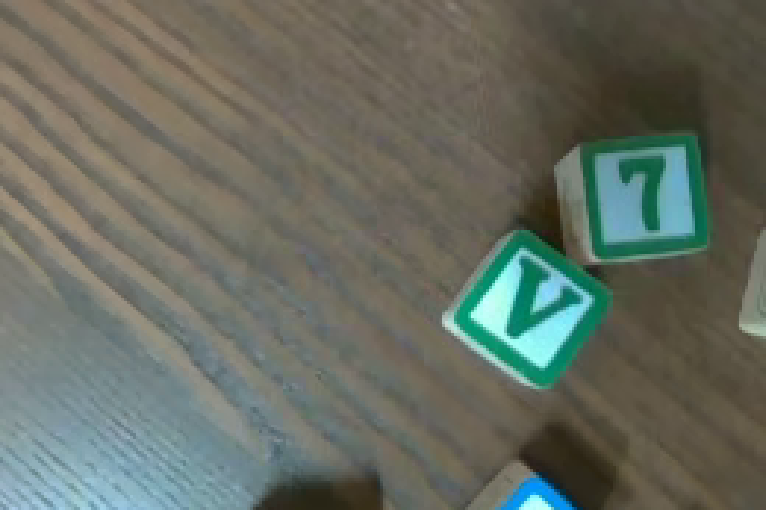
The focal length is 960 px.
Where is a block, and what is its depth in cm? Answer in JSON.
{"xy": [528, 308], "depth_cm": 23.9}
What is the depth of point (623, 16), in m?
0.271
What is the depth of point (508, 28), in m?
0.273
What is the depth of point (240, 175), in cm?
27.7
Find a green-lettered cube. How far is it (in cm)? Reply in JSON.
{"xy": [631, 187], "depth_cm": 23.9}
